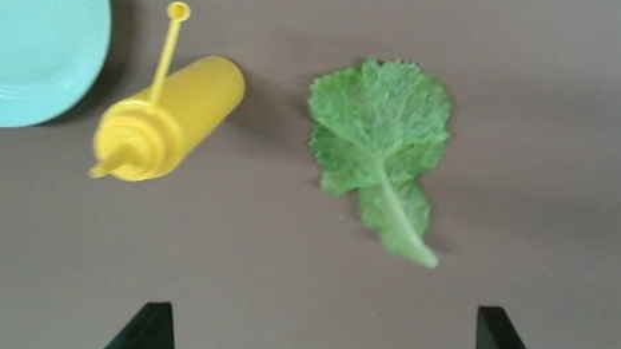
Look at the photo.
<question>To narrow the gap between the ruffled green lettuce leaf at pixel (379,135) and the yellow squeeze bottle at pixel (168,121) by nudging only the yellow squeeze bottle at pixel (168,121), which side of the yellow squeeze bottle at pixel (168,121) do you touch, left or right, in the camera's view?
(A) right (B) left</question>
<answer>(B)</answer>
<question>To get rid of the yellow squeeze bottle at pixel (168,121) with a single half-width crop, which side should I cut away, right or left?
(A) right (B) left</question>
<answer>(B)</answer>
